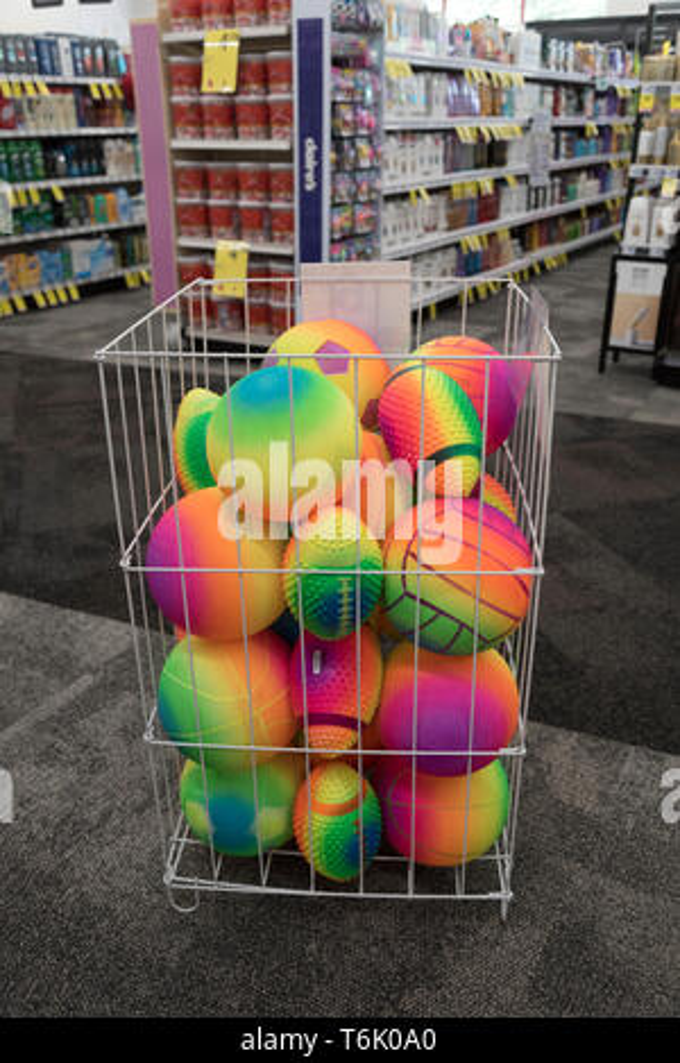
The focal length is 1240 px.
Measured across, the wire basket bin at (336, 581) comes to 0.6m.
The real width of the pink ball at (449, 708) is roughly 0.2m.
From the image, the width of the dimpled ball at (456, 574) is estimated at 0.2m.
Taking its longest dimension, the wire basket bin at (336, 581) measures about 0.9m.
